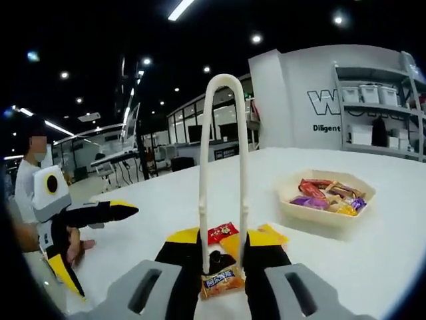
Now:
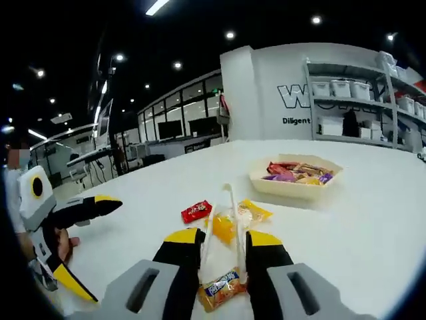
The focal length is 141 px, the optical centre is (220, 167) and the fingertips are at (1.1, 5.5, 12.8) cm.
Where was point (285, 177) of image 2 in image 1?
[318, 202]
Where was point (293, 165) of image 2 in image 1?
[325, 184]
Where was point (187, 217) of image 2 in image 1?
[209, 238]
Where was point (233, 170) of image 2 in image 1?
[261, 182]
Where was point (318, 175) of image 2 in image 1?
[350, 197]
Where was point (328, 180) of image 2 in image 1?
[361, 207]
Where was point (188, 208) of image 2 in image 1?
[211, 229]
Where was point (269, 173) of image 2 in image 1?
[301, 192]
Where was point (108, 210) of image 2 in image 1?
[123, 215]
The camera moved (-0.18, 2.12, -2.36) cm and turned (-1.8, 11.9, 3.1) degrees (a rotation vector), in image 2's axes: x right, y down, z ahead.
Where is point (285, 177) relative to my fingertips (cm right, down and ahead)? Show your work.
Same point in image 1: (318, 202)
Lens distortion: too large to triangulate
Depth by eye ≈ 21.1 cm
Right of the camera ≈ 10.6 cm
Down from the camera ≈ 1.7 cm
Offset = (right, down, depth) - fingertips = (10.6, 1.7, 21.1) - (1.1, 5.5, 12.8) = (9.5, -3.8, 8.3) cm
Would closing now pinch that exact spot? no
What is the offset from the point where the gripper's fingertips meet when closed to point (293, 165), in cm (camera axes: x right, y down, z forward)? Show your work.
Same point in image 1: (325, 184)
Lens distortion: too large to triangulate
Depth by eye ≈ 30.5 cm
Right of the camera ≈ 17.3 cm
Down from the camera ≈ -0.5 cm
Offset = (right, down, depth) - fingertips = (17.3, -0.5, 30.5) - (1.1, 5.5, 12.8) = (16.2, -6.0, 17.7) cm
Would closing now pinch that exact spot? no
